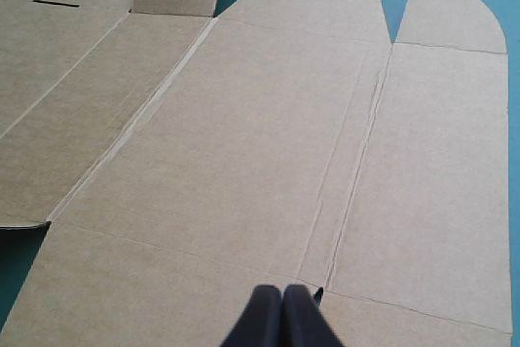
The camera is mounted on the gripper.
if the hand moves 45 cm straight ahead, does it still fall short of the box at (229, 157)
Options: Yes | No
No
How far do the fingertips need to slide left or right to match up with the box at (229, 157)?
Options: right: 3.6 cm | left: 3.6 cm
left: 3.6 cm
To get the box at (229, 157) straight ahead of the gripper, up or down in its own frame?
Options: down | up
down
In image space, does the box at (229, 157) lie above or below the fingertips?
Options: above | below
above
